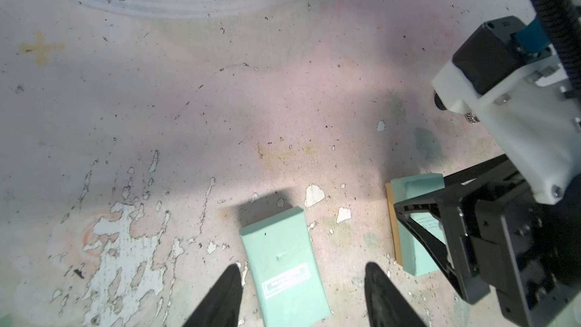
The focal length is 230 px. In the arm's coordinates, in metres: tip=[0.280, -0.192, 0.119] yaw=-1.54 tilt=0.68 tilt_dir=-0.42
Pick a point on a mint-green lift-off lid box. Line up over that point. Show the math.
Mint-green lift-off lid box: pixel (276, 238)
Spot straight below the gripper: (265, 222)
Offset right in the image ≈ 0.007 m
Offset up in the image ≈ -0.010 m
Image right, in the arm's axes = (cos(yaw), sin(yaw)) = (cos(-1.54), sin(-1.54)) = (0.031, -1.000)
Image up, in the arm's axes = (-sin(yaw), cos(yaw)) = (1.000, 0.031)
Move = offset right × image right + offset up × image up = 0.007 × (0.031, -1.000) + (-0.010) × (1.000, 0.031) = (-0.010, -0.007) m
New position = tip + move = (0.280, -0.192) + (-0.010, -0.007) = (0.270, -0.199) m
Distance to move = √((-0.010)² + (-0.007)²) = 0.012 m
Lined up to begin with (within 0.02 m)? 0.012 < 0.02, so yes
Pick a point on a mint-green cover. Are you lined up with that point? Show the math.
Mint-green cover: pixel (409, 187)
Spot straight below the gripper: (265, 222)
Offset right in the image ≈ 0.129 m
Offset up in the image ≈ 0.021 m
Image right, in the arm's axes = (cos(yaw), sin(yaw)) = (cos(-1.54), sin(-1.54)) = (0.031, -1.000)
Image up, in the arm's axes = (-sin(yaw), cos(yaw)) = (1.000, 0.031)
Move = offset right × image right + offset up × image up = 0.129 × (0.031, -1.000) + 0.021 × (1.000, 0.031) = (0.025, -0.128) m
New position = tip + move = (0.280, -0.192) + (0.025, -0.128) = (0.305, -0.320) m
Distance to move = √(0.025² + (-0.128)²) = 0.130 m
Lined up (within 0.02 m)? 0.130 ≥ 0.02, so no
